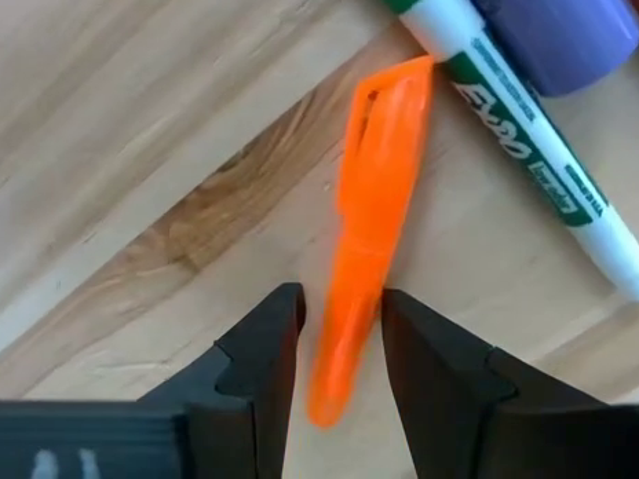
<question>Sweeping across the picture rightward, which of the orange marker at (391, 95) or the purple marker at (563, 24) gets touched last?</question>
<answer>the purple marker</answer>
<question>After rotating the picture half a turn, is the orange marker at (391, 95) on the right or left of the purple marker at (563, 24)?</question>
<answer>right</answer>
